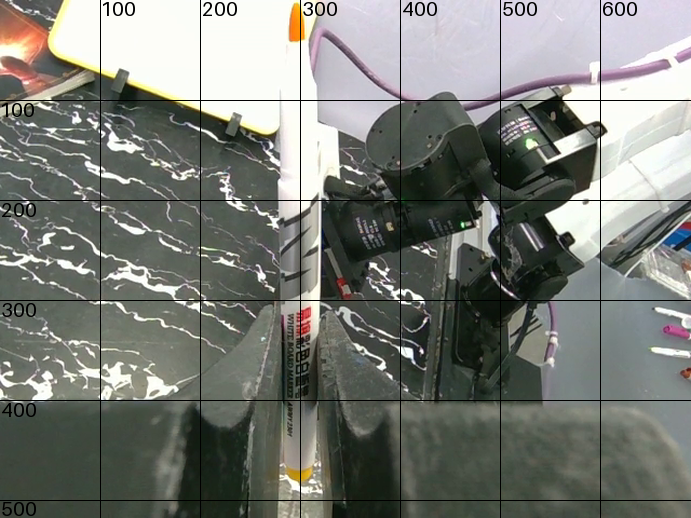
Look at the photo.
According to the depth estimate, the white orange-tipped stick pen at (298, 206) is 4.2 inches from the camera.
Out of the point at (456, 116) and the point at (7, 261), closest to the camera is the point at (456, 116).
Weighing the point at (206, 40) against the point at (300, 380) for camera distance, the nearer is the point at (300, 380).
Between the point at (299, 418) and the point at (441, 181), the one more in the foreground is the point at (299, 418).
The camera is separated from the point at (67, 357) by 14.0 inches.
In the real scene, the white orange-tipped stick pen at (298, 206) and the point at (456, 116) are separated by 9.3 inches, point to point.
